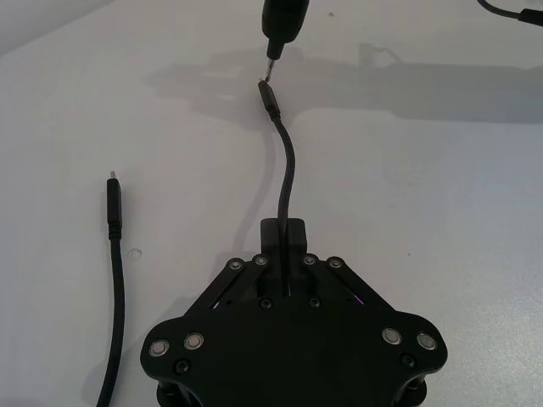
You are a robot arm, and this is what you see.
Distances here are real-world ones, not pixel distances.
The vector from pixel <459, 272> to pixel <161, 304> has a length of 14.8cm.
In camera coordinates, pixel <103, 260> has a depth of 17.4cm.
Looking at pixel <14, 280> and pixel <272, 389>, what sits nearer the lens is pixel <272, 389>.
